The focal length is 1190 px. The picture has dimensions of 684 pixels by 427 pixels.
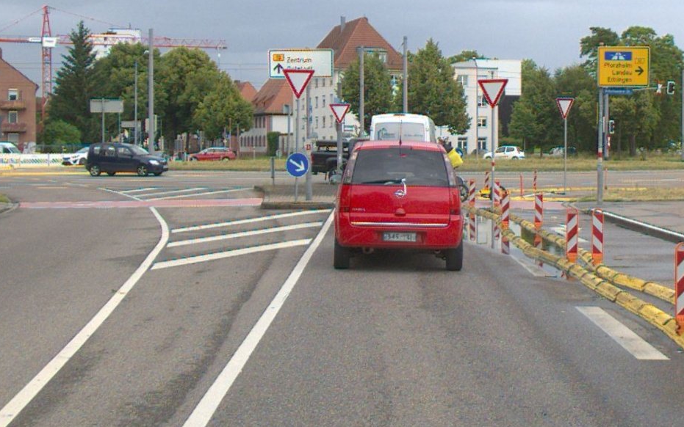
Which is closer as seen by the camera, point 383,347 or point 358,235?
point 383,347

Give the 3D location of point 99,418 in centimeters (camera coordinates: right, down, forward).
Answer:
(-134, 109, 684)

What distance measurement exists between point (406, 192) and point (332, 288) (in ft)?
7.74

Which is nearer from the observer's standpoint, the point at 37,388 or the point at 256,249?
the point at 37,388

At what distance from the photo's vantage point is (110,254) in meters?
18.0

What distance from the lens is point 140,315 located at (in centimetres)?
1122

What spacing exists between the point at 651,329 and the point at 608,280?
3.22 m

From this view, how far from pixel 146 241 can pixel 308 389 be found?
1343 cm

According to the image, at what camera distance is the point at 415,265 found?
15584 mm

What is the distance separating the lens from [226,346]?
365 inches

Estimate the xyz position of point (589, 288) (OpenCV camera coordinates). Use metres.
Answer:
(2.78, 0.81, 13.16)

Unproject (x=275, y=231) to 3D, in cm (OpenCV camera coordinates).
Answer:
(-121, 30, 2195)

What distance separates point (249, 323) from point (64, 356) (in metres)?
1.84

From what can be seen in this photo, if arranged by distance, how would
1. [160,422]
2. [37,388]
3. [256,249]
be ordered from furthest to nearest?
[256,249], [37,388], [160,422]

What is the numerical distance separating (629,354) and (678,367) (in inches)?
15.0

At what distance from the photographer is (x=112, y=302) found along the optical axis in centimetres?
1216

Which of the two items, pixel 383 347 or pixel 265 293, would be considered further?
pixel 265 293

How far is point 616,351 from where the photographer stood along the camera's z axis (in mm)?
8801

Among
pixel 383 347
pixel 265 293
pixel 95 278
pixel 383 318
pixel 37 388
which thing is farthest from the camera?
pixel 95 278

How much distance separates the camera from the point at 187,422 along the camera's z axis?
6.69 m

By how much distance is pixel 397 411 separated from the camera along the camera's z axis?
23.1 feet

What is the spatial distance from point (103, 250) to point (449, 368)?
1144cm

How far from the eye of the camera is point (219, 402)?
715 centimetres
